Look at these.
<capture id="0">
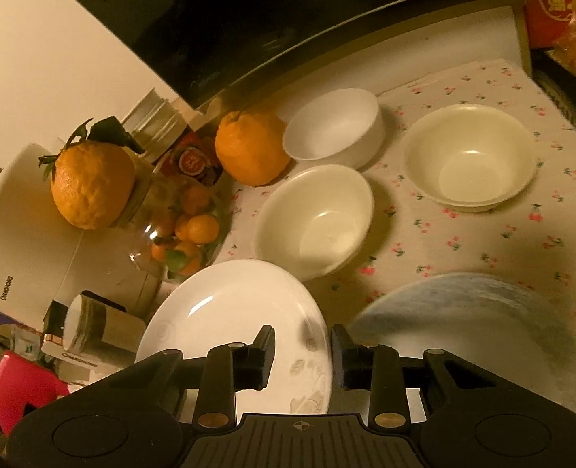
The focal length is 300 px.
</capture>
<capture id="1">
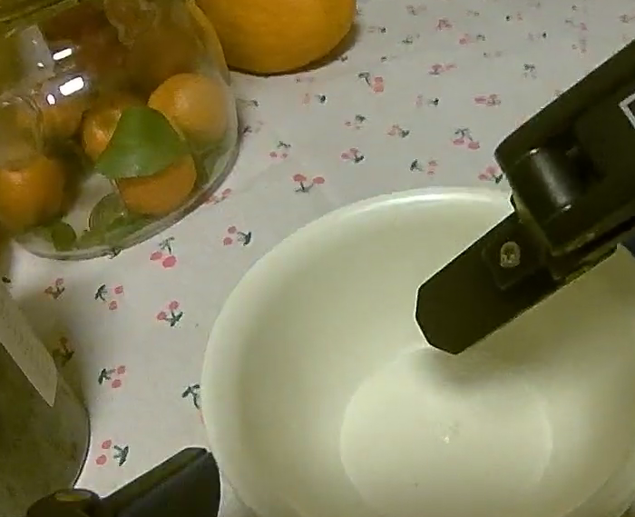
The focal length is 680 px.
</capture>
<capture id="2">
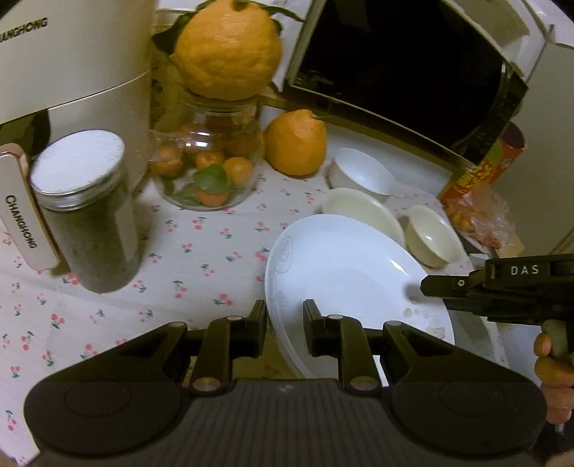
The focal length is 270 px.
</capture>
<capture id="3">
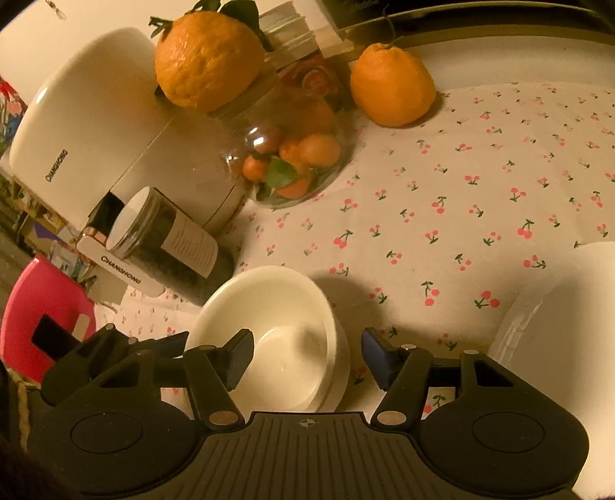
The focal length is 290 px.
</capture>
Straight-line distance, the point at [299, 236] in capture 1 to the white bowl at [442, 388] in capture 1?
around 2.4 inches
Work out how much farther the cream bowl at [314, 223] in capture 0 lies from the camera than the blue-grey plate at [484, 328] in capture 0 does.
around 5.6 inches
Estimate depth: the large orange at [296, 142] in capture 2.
around 13.4 inches
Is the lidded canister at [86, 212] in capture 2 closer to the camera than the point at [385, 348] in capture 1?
yes
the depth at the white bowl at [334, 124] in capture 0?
around 13.3 inches
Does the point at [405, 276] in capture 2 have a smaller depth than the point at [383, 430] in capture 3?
no
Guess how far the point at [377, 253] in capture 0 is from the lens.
around 9.7 inches
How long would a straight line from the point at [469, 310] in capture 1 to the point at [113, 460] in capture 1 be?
around 5.5 inches
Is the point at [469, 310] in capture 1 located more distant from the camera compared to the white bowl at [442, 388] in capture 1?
no
